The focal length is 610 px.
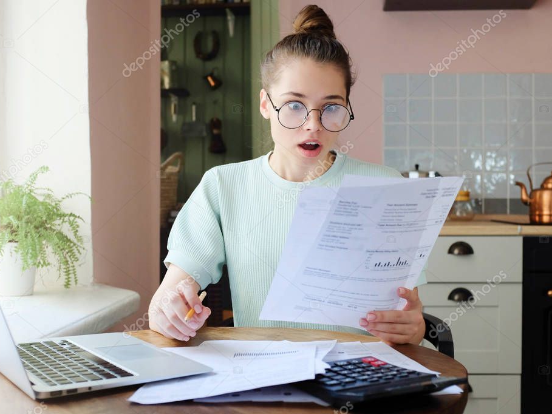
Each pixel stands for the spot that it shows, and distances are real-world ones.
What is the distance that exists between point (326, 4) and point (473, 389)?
1.99 m

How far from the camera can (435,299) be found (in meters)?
2.53

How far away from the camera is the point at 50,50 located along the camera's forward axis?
6.04 ft

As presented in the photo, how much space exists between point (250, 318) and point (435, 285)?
4.33ft

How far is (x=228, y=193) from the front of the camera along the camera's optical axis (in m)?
1.48

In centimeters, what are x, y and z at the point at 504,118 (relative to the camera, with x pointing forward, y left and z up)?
(309, -117, 46)

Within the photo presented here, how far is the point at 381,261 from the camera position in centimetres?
93

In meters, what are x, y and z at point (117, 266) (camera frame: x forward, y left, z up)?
(2.12, 0.55, -0.21)

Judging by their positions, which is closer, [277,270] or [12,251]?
[277,270]

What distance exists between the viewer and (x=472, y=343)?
2531mm

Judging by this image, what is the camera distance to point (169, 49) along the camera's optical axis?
4884 mm

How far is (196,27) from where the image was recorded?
488 centimetres

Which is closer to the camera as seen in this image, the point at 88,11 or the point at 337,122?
the point at 337,122

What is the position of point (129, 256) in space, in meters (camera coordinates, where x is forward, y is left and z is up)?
(2.28, 0.55, -0.19)

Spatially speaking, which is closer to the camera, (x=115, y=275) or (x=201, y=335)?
(x=201, y=335)

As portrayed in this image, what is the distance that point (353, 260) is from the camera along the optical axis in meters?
0.91

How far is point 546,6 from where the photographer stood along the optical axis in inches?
120

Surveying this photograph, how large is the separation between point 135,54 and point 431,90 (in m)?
1.54

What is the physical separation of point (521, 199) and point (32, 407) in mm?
2497

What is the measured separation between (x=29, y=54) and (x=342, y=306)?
1366 mm

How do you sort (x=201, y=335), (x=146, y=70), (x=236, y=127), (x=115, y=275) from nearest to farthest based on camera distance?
(x=201, y=335)
(x=115, y=275)
(x=146, y=70)
(x=236, y=127)

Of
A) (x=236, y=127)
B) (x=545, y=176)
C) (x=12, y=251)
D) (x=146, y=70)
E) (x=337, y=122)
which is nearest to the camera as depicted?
(x=337, y=122)

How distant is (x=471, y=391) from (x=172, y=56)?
3.51 meters
